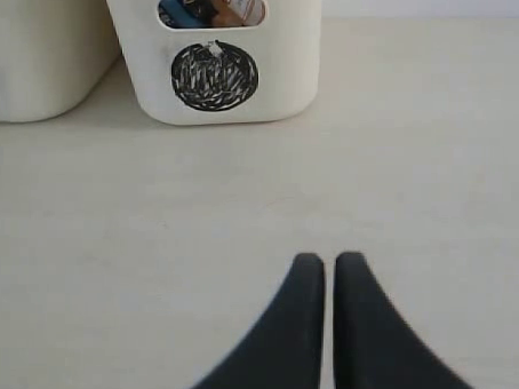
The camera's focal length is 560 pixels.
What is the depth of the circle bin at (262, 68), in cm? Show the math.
Actual size: about 15.8 cm
Opposite edges: (110, 7), (321, 7)
Size in the image = 321 - 110 = 211 px
Depth = focal length * actual size / size in the image = 560 * 15.8 / 211 = 41.9 cm
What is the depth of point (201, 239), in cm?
37.2
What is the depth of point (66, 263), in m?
0.355
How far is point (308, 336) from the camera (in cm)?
8.3
